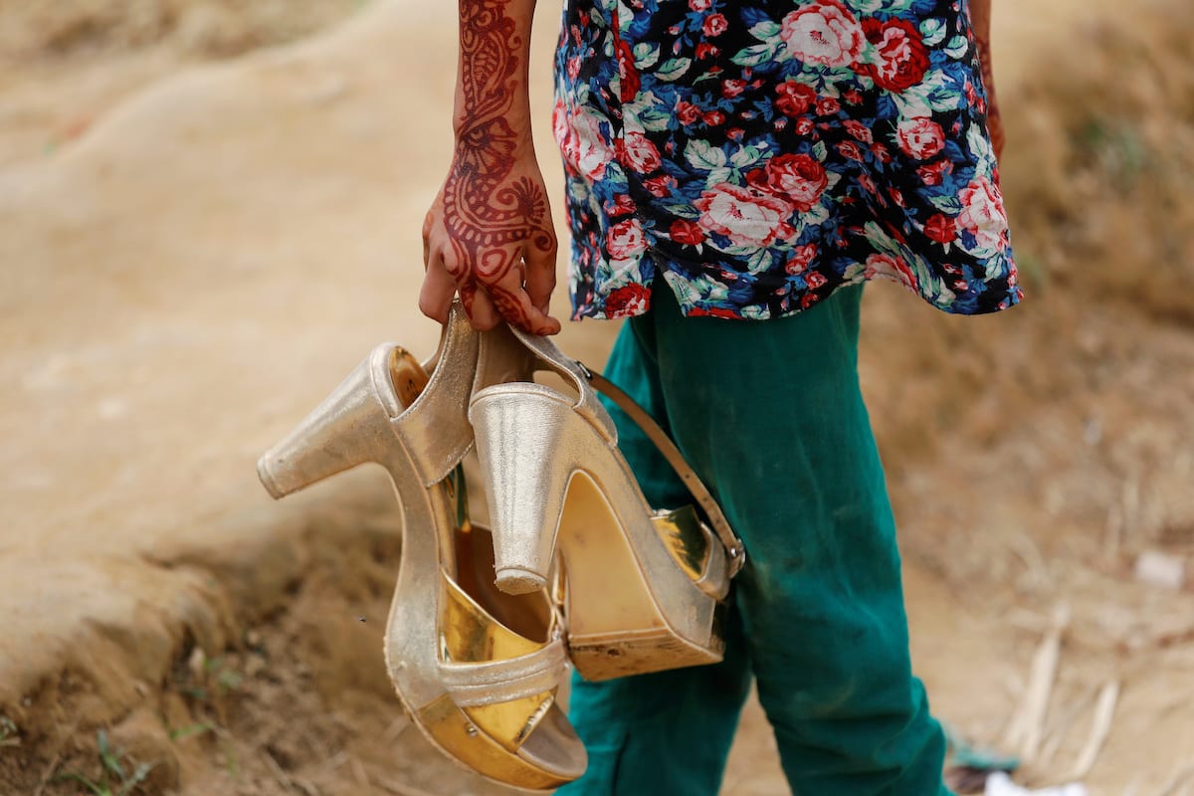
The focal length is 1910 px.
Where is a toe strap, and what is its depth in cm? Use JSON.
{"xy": [503, 677], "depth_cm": 111.1}
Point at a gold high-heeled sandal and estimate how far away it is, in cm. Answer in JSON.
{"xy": [601, 525], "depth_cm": 114.1}
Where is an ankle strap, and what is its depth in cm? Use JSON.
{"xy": [675, 463], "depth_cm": 117.2}
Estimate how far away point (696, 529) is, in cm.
118.8
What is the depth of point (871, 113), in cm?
104.4
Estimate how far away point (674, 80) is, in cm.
103.9
